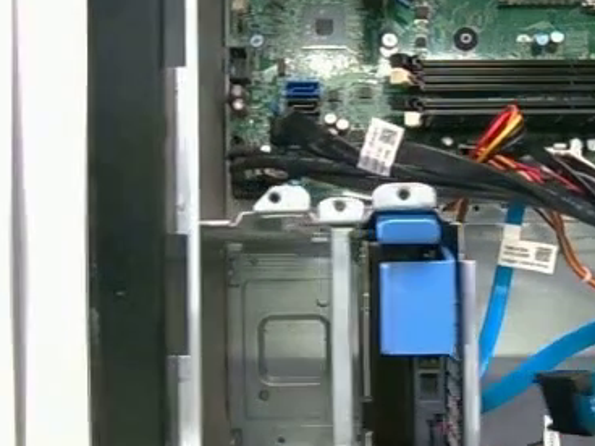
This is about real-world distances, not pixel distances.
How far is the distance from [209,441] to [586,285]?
20.4cm

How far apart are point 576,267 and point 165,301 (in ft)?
0.698

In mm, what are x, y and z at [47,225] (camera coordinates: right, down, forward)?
(-131, 2, 354)

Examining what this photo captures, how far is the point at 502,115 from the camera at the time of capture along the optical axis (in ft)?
0.840

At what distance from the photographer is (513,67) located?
0.309 meters

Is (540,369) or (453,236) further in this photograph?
(540,369)

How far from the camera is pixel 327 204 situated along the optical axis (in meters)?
0.180

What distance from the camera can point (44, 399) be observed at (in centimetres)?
34.9

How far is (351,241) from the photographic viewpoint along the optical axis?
18.4 centimetres

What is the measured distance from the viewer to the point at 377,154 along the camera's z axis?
9.82 inches

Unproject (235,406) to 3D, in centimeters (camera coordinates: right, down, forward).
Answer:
(-3.2, 9.5, 33.3)

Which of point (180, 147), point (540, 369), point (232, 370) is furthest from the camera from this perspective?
point (232, 370)

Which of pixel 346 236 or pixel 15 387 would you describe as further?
pixel 15 387

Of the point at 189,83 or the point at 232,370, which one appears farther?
the point at 232,370

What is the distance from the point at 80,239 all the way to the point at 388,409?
0.739ft

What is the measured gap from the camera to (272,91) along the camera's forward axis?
32.7 centimetres

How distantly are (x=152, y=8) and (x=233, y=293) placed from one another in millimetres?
190

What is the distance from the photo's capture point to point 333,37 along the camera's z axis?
0.326 metres

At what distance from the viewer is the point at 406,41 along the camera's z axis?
32.4 cm

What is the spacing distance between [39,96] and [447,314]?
0.270m

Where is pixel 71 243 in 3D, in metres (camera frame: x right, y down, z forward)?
(-0.118, 0.011, 0.353)

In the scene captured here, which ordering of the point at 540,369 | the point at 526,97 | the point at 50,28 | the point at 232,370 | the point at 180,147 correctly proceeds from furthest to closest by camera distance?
the point at 50,28 > the point at 232,370 > the point at 526,97 > the point at 540,369 > the point at 180,147

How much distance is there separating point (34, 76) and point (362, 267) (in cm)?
25.1
